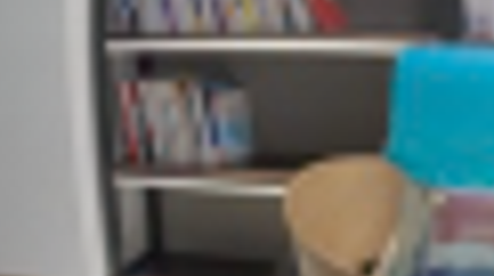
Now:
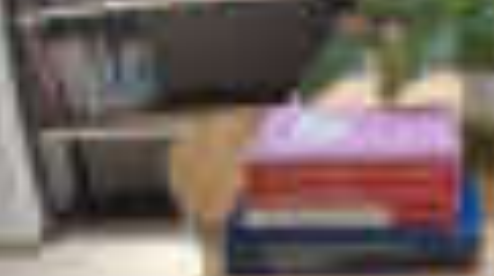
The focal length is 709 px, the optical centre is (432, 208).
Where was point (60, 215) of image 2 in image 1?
[128, 268]
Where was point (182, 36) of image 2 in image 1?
[284, 91]
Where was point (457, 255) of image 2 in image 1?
out of view
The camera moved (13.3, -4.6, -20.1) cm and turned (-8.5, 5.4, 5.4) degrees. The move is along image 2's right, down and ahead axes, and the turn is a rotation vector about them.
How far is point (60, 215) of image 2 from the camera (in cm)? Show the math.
Same point in image 1: (128, 268)
Lens distortion: too large to triangulate
Estimated depth: about 241.9 cm
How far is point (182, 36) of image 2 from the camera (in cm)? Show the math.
Same point in image 1: (284, 91)
Lens distortion: too large to triangulate
Estimated depth: about 232.0 cm
